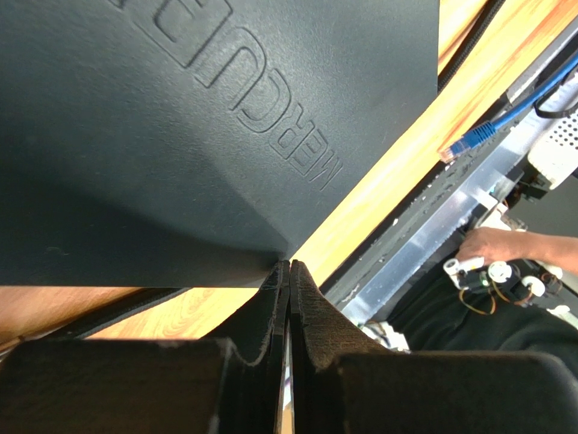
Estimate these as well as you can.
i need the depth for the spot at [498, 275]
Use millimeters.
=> Roughly 798 mm
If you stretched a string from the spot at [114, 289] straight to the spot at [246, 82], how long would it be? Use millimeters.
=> Roughly 91 mm
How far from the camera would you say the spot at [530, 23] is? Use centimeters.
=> Roughly 25.5 cm
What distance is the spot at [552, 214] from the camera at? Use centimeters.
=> Roughly 376.2 cm
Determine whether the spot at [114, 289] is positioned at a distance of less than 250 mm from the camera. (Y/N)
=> Y
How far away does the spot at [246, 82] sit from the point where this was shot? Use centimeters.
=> Roughly 7.0 cm
